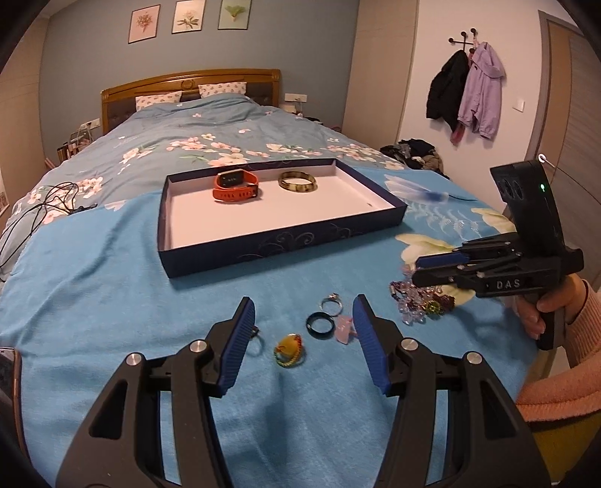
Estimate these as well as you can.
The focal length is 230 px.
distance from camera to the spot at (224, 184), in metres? 0.329 metres.
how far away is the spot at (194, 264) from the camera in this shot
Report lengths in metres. 0.192 metres.
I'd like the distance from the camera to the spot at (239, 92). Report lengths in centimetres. 170.3 centimetres.
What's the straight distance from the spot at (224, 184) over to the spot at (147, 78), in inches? 88.1 inches.
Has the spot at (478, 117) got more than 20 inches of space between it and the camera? Yes.
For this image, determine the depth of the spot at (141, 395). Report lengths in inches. 1.8 inches.
